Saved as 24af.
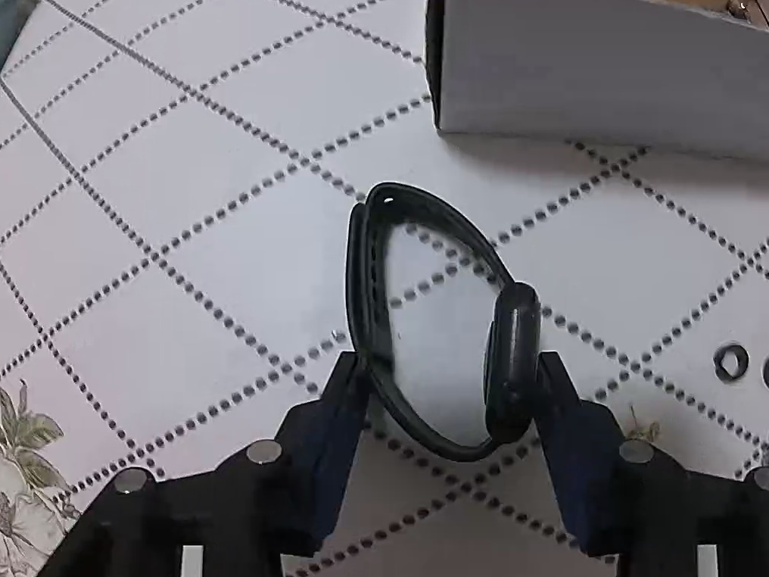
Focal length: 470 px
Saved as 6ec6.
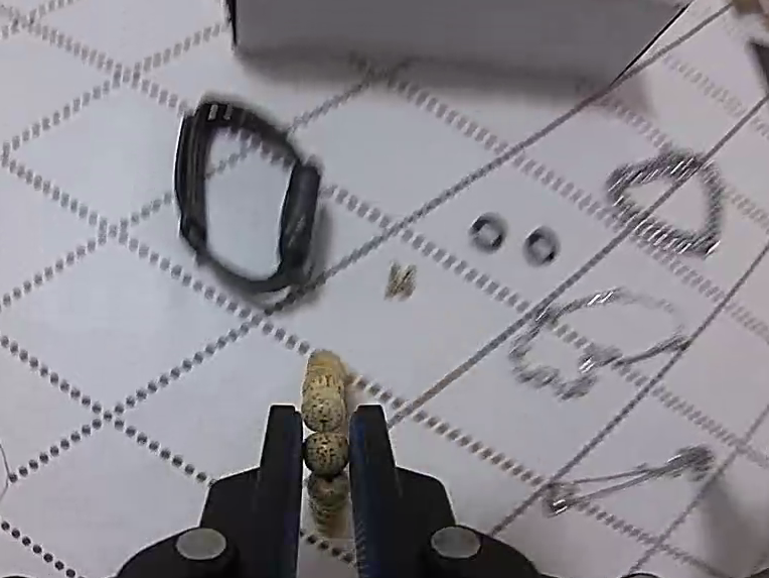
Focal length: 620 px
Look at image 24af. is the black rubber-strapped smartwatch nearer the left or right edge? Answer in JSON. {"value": "right"}
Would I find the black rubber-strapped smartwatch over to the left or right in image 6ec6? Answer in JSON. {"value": "left"}
